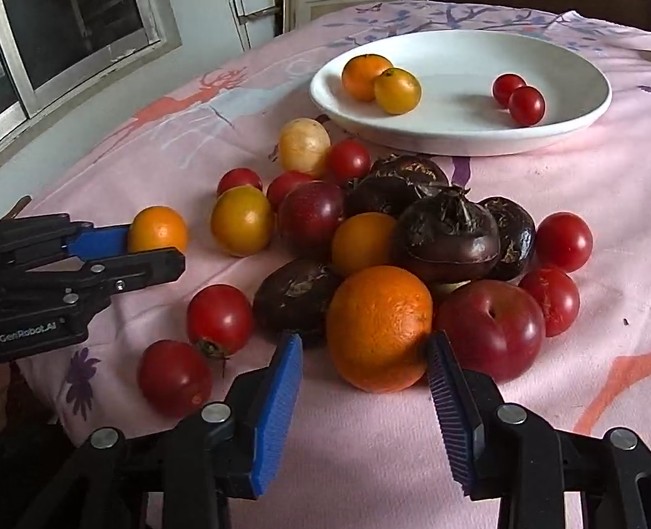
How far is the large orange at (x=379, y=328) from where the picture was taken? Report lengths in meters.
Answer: Looks like 0.122 m.
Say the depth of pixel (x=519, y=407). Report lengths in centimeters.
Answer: It's roughly 7.5 cm from the lens.
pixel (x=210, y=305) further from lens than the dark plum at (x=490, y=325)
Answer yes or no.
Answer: yes
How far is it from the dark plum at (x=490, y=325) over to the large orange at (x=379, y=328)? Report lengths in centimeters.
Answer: Straight line: 3.7 cm.
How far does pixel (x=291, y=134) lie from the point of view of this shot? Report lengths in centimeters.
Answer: Roughly 23.8 cm from the viewpoint.
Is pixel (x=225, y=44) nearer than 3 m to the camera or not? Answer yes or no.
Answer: yes
